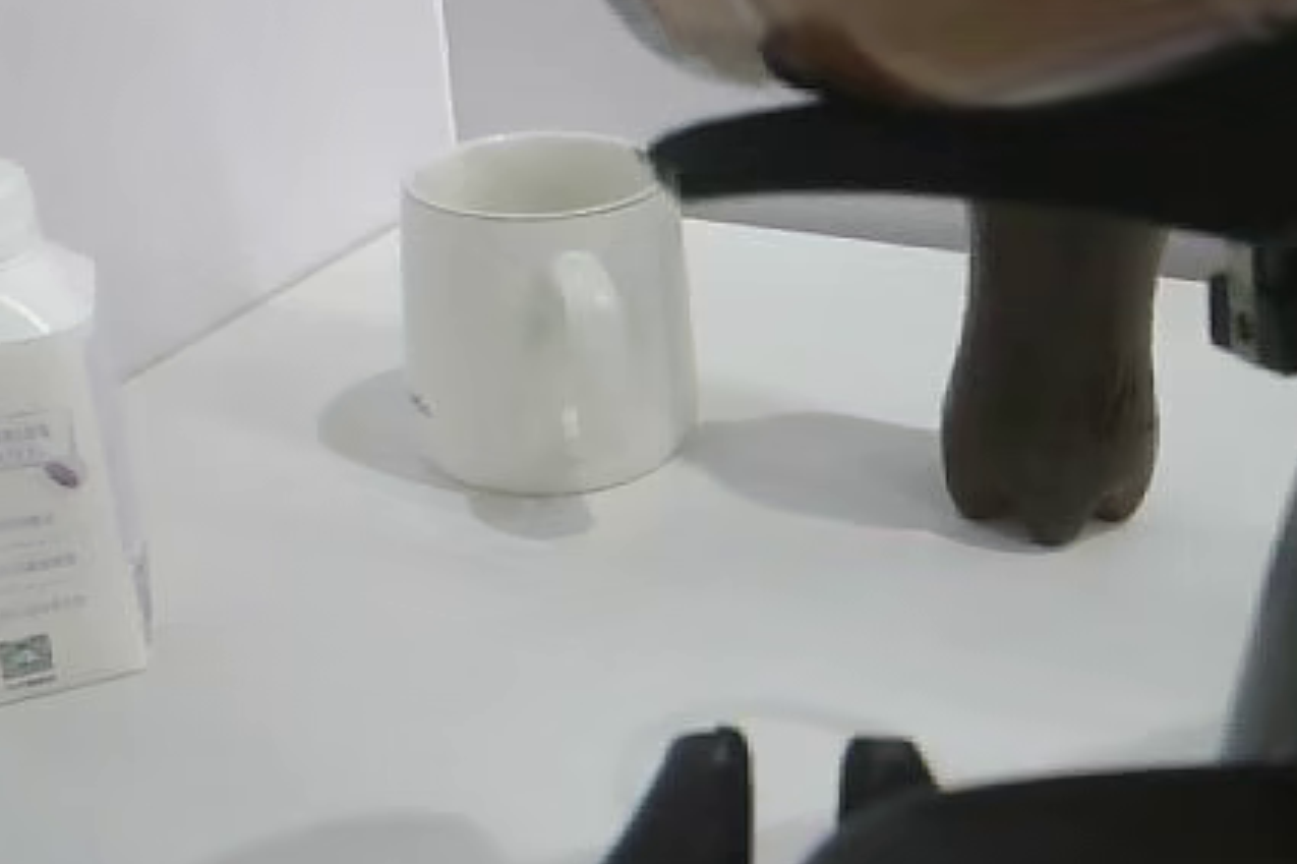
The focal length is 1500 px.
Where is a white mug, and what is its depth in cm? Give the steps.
Location: (550, 346)
Endpoints: (407, 320), (688, 308)
Span in the image = sqrt((688 - 407)**2 + (320 - 308)**2) = 281 px
True span ~ 8.3 cm
Depth = focal length * true span / span in the image = 1500 * 8.3 / 281 = 44.3 cm
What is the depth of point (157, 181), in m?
0.523
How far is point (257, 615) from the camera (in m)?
0.395
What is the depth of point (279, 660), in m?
0.378
